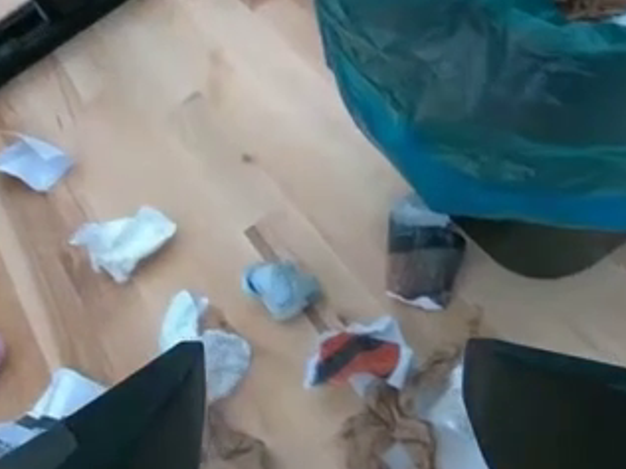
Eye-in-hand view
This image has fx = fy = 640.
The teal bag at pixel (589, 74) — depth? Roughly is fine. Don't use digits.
twenty-one centimetres
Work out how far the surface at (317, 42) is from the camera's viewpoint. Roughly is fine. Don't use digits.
fifty-seven centimetres
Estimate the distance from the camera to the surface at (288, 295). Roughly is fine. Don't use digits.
forty-two centimetres
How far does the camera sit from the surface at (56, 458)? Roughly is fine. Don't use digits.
six centimetres
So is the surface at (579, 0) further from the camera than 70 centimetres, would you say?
nope
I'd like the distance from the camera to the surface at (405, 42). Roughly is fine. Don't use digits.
twenty-five centimetres
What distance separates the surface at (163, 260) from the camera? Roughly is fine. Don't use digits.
forty-nine centimetres
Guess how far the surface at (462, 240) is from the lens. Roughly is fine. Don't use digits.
forty-two centimetres
